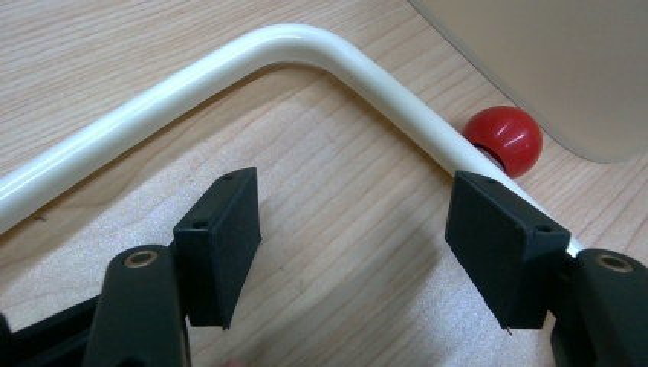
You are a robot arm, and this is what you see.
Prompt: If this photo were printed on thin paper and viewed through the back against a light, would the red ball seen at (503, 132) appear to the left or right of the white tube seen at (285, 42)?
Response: left

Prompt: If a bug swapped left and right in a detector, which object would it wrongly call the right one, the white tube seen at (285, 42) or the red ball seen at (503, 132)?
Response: the white tube

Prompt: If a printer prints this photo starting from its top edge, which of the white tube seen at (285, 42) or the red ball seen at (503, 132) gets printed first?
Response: the white tube

